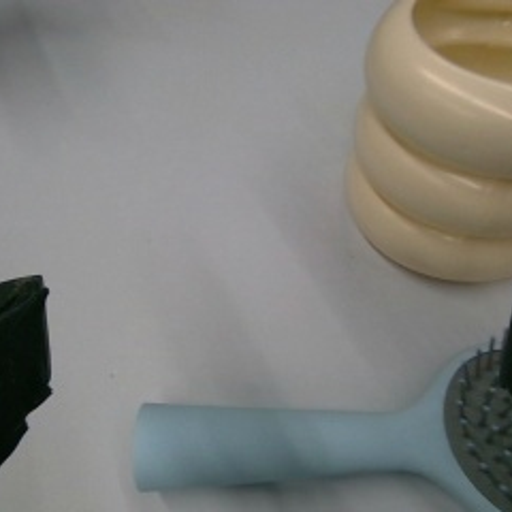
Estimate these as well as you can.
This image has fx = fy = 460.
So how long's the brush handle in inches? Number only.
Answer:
4.0
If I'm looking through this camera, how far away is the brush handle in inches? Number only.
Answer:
6.6
